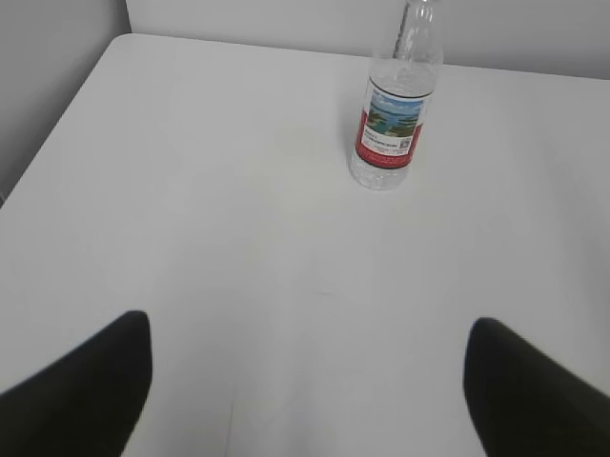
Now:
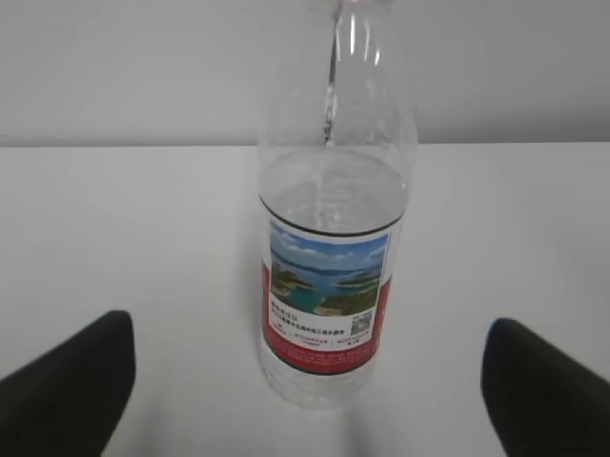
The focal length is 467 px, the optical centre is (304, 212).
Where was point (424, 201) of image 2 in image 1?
[456, 102]
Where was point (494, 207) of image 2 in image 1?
[501, 111]
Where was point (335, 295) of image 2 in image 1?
[395, 126]
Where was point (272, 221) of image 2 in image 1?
[374, 89]
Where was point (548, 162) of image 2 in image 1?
[551, 86]
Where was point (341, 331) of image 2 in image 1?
[395, 145]
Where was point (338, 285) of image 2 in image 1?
[398, 121]
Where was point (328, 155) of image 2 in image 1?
[403, 62]
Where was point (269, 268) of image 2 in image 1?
[367, 112]
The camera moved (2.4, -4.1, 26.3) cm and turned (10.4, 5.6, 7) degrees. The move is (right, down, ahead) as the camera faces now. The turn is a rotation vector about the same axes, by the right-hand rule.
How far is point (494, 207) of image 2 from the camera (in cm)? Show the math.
In image 1: (501, 111)
Lens distortion: small
Corrected for the turn = (501, 111) rotated by (-10.4, -5.6, -7) degrees = (437, 180)
Parallax in x = 437 - 494 = -57 px
Pixels from centre = 437 - 304 = 133 px
Depth = (focal length * move right - pixels from centre * move ahead) / parallax = (467 * 2.4 - 133 * 26.3) / (-57) = (1120.8 - 3497.9) / (-57) = -2377.1 / (-57) = 41.7 cm
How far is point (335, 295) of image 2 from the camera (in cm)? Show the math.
In image 1: (395, 126)
Lens distortion: small
Corrected for the turn = (395, 126) rotated by (-10.4, -5.6, -7) degrees = (341, 205)
Parallax in y = 205 - 295 = -90 px
Pixels from centre = 205 - 212 = -7 px
Depth = (focal length * move down - pixels from centre * move ahead) / parallax = (467 * (-4.1) - (-7) * 26.3) / (-90) = (-1914.7 - (-184.1)) / (-90) = -1730.6 / (-90) = 19.2 cm
